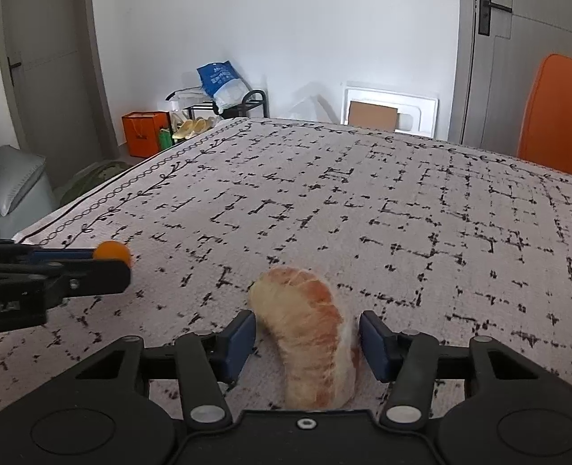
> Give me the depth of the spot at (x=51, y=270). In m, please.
~0.122 m
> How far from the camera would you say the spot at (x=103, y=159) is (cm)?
~239.9 cm
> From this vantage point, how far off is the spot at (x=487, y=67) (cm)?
~113.9 cm
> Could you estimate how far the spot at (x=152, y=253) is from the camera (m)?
~0.221 m
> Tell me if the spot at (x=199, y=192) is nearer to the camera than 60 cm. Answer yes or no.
Yes
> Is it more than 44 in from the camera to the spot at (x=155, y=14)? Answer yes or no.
Yes
